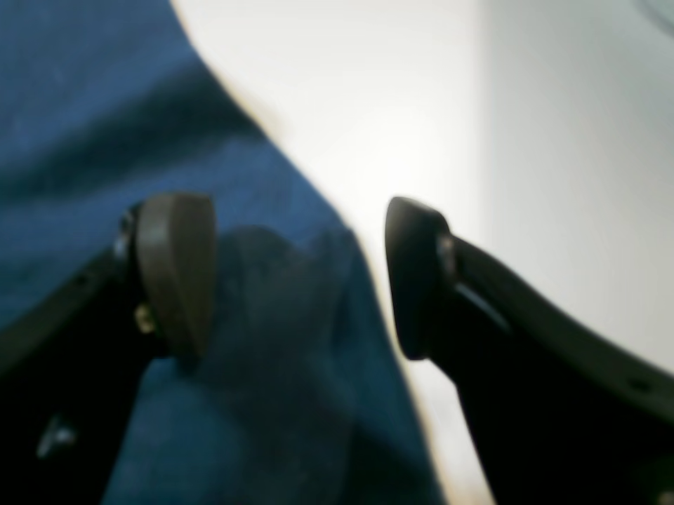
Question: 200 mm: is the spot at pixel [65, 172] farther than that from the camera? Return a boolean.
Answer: False

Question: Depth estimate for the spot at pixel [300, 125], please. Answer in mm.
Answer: Around 140 mm.

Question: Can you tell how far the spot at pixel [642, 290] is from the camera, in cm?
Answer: Depth: 14.4 cm.

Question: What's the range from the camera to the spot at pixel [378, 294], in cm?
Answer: Looks like 11.4 cm.

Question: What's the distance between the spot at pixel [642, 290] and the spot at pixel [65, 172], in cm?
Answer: They're about 19.5 cm apart.

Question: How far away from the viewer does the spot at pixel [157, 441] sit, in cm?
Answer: Roughly 9.9 cm.

